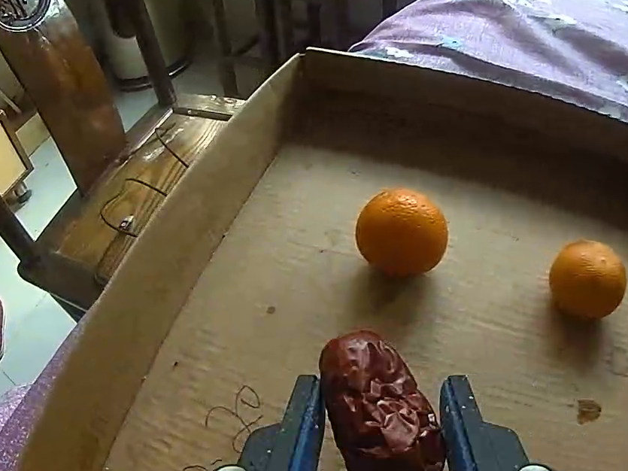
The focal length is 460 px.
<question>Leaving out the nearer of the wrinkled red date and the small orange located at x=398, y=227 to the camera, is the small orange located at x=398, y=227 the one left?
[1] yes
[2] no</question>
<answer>1</answer>
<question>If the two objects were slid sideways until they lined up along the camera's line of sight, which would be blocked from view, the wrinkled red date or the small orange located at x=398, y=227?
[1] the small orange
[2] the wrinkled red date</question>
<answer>1</answer>
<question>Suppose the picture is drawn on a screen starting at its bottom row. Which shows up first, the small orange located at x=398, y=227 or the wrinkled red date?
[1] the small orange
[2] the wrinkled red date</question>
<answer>2</answer>
